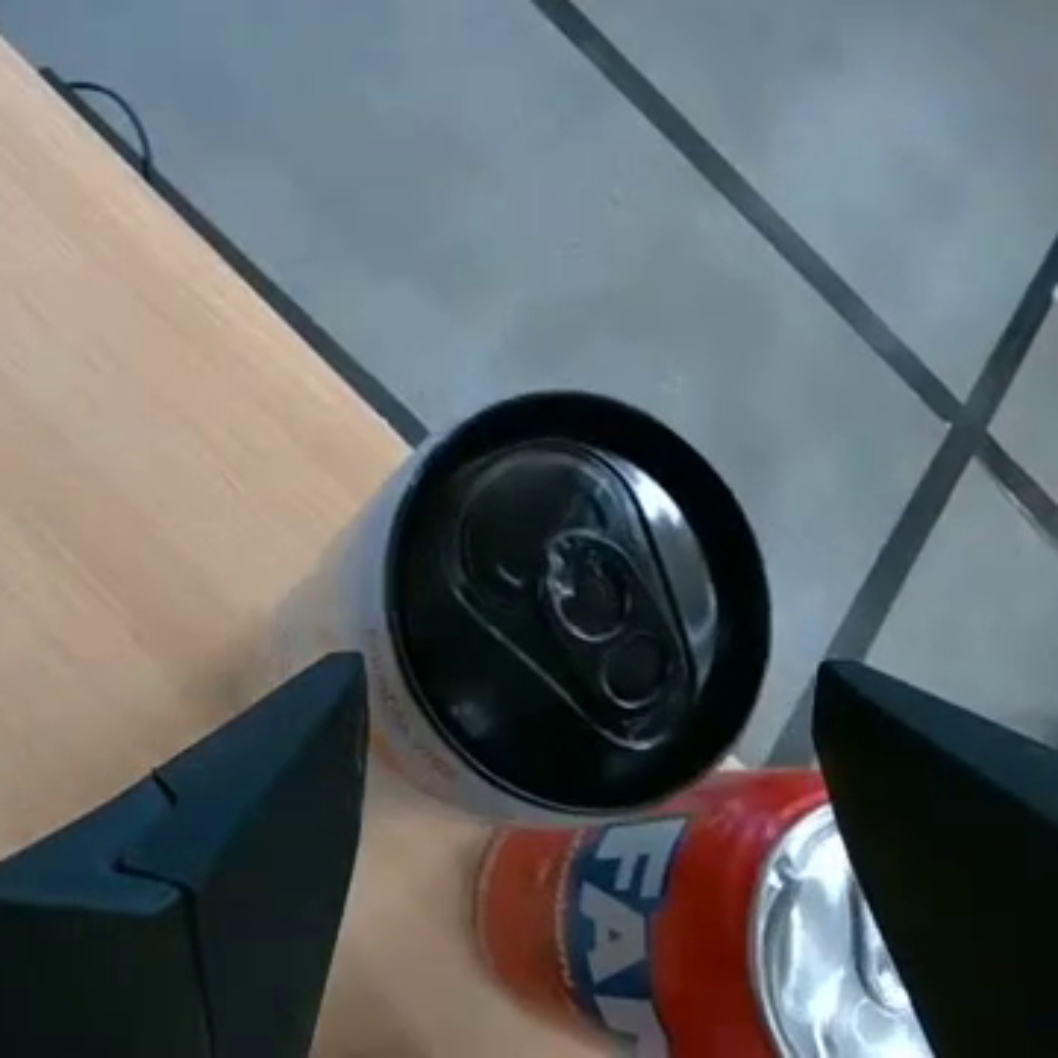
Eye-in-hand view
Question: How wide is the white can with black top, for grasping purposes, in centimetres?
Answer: 5.3 cm

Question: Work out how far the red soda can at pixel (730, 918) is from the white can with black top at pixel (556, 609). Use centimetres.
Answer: 7.6 cm

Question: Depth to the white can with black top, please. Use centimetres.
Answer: 11.7 cm

